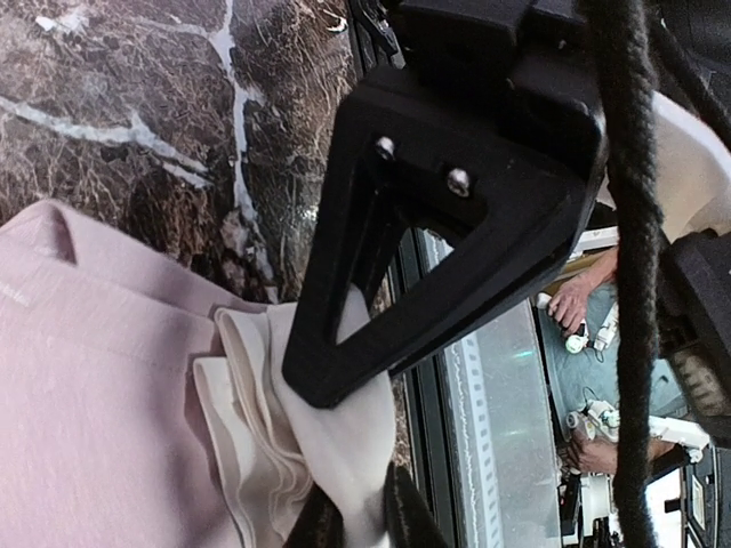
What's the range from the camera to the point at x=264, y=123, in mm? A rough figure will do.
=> 143 millimetres.
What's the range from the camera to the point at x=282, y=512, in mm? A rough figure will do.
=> 85 millimetres.
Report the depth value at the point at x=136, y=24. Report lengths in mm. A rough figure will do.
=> 96 millimetres.
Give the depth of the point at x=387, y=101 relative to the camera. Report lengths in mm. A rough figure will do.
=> 89 millimetres.
